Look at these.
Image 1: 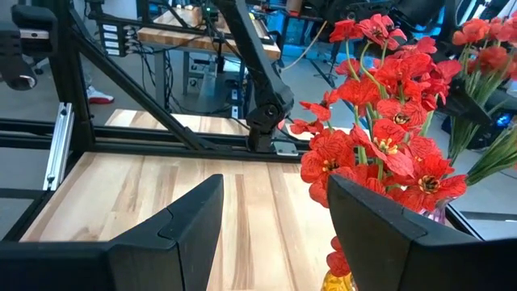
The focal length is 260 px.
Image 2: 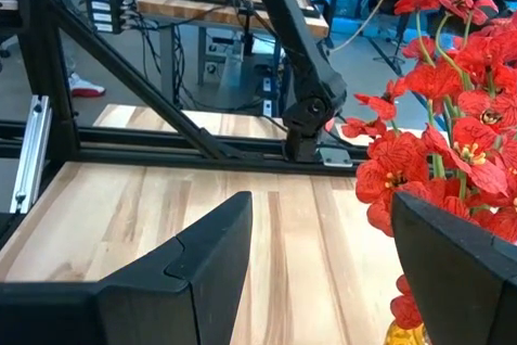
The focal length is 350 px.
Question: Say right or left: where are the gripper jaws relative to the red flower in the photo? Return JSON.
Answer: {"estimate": "left"}

